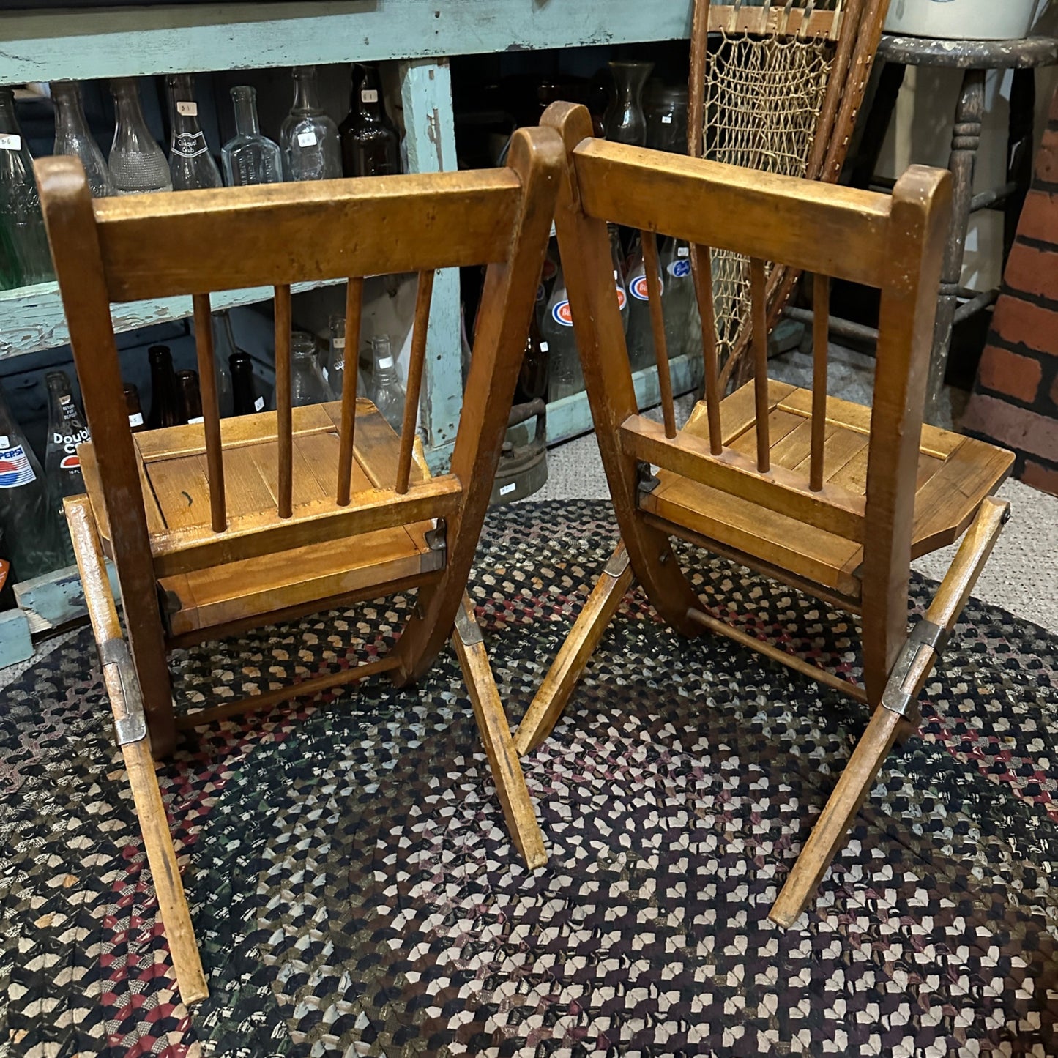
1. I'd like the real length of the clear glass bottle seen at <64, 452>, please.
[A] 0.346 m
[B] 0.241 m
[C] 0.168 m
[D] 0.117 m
B
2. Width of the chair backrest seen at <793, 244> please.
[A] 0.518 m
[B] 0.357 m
B
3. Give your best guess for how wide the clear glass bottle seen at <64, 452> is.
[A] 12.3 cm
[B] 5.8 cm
B
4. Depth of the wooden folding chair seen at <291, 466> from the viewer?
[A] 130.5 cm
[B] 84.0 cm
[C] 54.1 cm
A
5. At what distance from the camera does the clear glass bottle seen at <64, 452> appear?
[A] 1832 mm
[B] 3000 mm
A
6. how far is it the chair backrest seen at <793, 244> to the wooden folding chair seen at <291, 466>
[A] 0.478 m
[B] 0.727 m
A
